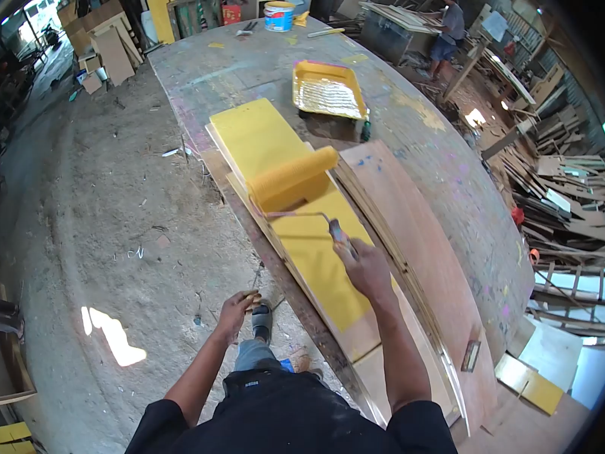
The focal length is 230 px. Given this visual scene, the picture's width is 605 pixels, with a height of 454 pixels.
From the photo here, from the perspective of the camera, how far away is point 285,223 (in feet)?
1.799

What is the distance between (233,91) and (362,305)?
90.9 centimetres

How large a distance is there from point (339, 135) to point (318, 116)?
0.355 ft

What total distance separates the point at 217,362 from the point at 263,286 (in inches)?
37.02

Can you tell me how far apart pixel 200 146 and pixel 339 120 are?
0.526 meters

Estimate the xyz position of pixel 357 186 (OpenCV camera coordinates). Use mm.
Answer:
(170, -125, 702)

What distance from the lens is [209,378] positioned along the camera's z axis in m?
0.385

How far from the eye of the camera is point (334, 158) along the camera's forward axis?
0.571m

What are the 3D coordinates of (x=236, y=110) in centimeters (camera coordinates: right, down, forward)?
(-19.5, -36.3, 63.7)

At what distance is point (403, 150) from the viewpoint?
0.850 metres

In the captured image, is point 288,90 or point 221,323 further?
point 288,90

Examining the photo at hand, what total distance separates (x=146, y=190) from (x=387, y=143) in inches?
64.67

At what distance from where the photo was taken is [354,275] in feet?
1.364

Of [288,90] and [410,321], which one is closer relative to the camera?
[410,321]

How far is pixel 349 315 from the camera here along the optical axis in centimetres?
48.8

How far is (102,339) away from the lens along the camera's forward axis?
1.015 m

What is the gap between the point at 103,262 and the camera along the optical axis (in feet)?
3.990

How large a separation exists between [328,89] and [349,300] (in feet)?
2.714

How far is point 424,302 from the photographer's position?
0.617m

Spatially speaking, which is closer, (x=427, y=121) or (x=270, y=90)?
(x=270, y=90)

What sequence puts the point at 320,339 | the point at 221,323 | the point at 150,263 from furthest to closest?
the point at 150,263 → the point at 320,339 → the point at 221,323

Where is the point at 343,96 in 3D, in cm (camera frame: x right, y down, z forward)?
(18.3, -54.0, 85.1)

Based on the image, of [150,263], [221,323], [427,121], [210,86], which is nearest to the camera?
[221,323]
